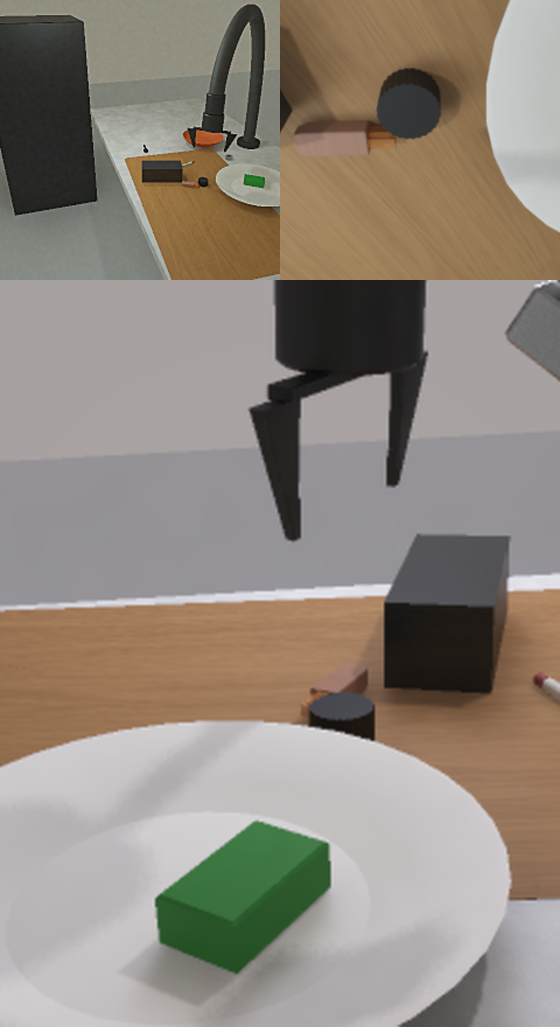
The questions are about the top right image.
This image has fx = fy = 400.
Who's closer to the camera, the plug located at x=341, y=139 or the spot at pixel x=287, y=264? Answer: plug located at x=341, y=139
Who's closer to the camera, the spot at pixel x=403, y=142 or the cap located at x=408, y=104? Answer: cap located at x=408, y=104
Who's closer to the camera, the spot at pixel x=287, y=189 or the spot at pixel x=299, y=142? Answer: spot at pixel x=299, y=142
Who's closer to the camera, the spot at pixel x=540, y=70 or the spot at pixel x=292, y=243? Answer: spot at pixel x=540, y=70
